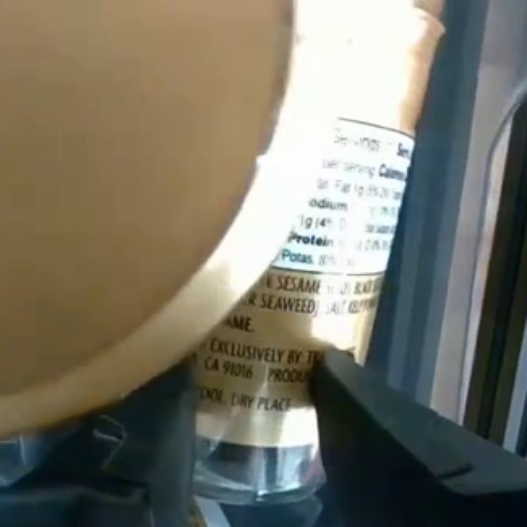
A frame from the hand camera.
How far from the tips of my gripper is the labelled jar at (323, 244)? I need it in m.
The gap is 0.031 m.
